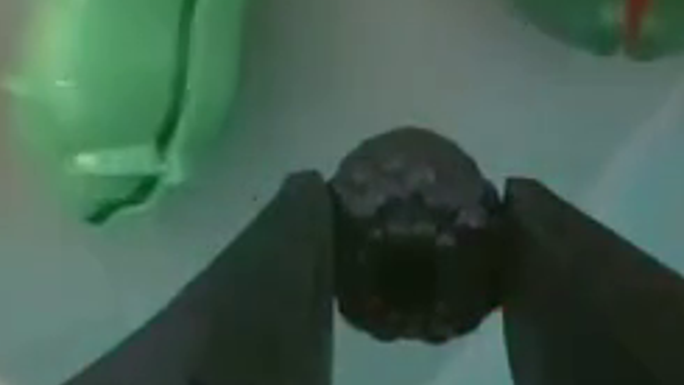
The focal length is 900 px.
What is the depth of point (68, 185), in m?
0.13
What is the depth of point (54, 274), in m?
0.15
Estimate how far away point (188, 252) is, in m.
0.15
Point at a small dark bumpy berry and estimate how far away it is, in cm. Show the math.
Location: (417, 205)
Opposite edges: (416, 129), (422, 338)
Size in pixels = √((422 − 416)² + (338 − 129)²) = 209 px
Physical size ≈ 2.3 cm
Distance from the camera = focal length × physical size ÷ size in pixels = 900 × 2.3 ÷ 209 = 9.9 cm
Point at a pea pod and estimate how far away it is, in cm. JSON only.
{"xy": [127, 73], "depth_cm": 12.2}
